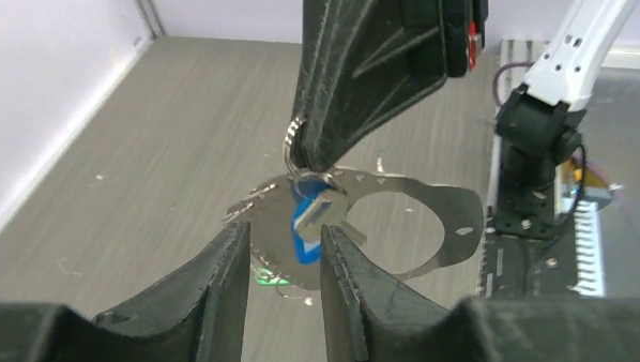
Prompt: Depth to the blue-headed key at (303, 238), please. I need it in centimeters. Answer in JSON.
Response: {"result_cm": 18.3}

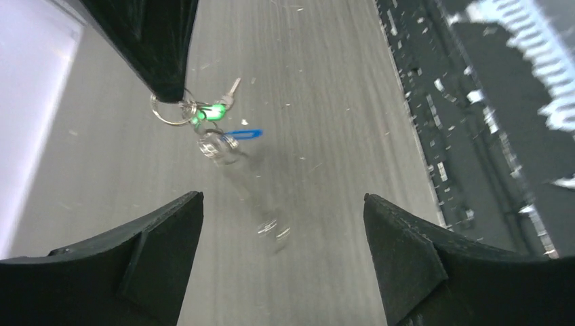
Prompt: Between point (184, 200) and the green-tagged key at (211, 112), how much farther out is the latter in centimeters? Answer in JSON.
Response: {"result_cm": 28.5}

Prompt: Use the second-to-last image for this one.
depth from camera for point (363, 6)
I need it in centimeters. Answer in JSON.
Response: {"result_cm": 16.1}

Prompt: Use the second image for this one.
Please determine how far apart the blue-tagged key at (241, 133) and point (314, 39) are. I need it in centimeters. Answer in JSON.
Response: {"result_cm": 15.5}

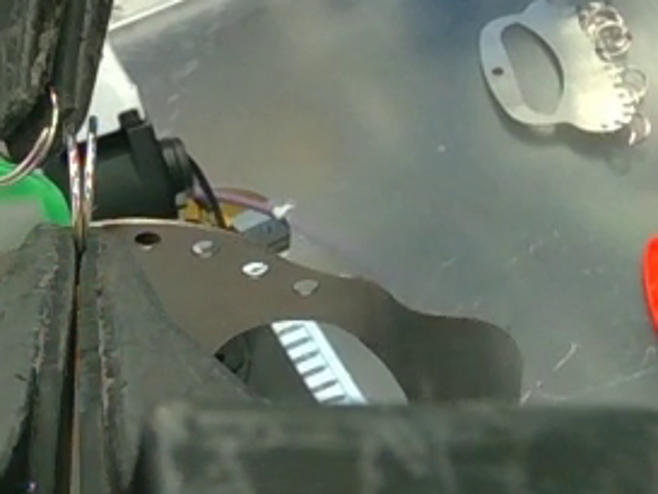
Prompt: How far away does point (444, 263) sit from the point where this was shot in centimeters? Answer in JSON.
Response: {"result_cm": 69.1}

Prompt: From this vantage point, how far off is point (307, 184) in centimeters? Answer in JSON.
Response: {"result_cm": 73.8}

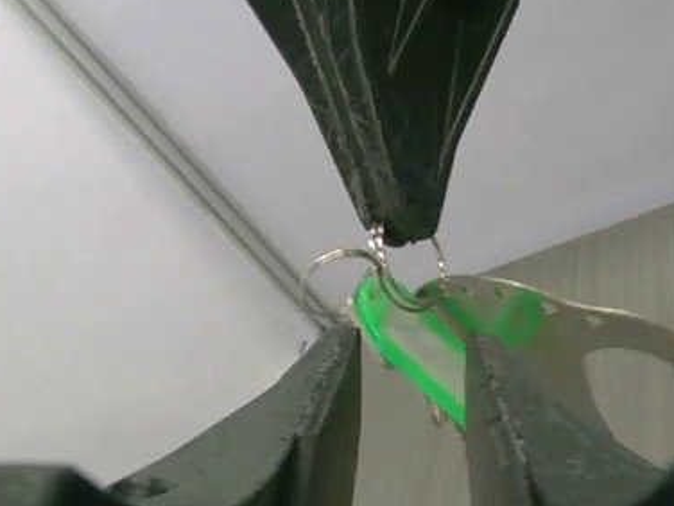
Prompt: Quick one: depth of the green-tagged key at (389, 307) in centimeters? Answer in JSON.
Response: {"result_cm": 16.8}

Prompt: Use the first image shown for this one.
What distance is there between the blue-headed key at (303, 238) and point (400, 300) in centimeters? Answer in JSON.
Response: {"result_cm": 10.2}

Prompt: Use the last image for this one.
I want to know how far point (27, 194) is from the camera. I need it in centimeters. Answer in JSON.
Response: {"result_cm": 89.2}

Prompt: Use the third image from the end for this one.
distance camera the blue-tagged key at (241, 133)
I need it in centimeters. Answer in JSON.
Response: {"result_cm": 37.4}

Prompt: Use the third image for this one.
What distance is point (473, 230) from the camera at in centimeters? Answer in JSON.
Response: {"result_cm": 70.5}

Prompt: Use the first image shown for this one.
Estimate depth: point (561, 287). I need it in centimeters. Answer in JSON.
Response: {"result_cm": 54.3}

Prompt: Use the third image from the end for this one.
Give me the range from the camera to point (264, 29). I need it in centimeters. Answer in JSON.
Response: {"result_cm": 43.4}

